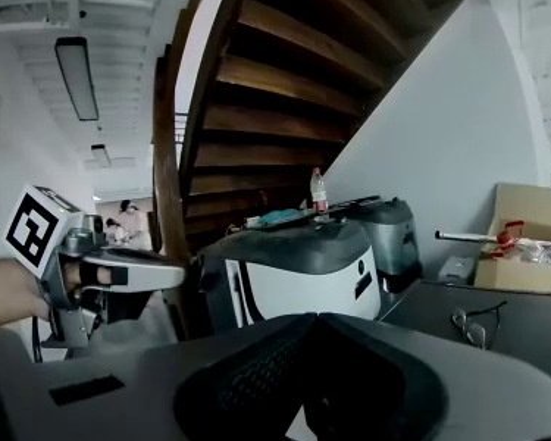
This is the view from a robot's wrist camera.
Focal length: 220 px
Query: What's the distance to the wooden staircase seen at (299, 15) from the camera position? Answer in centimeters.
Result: 85
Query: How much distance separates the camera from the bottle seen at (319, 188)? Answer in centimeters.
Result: 92
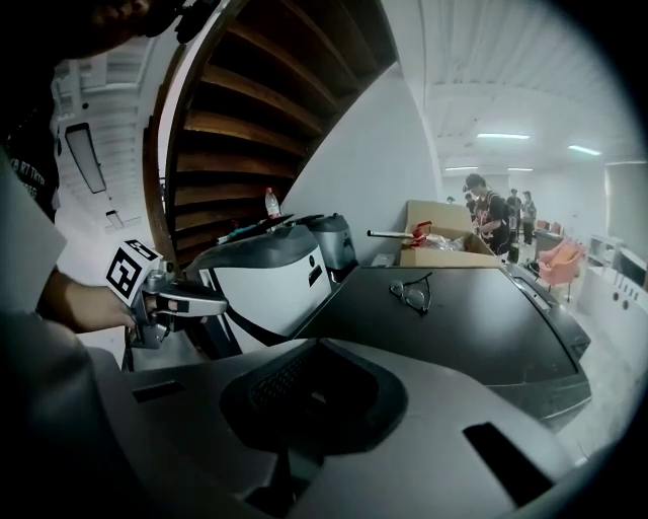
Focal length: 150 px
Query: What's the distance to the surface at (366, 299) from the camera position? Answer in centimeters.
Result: 43
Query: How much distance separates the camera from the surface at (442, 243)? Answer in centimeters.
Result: 73
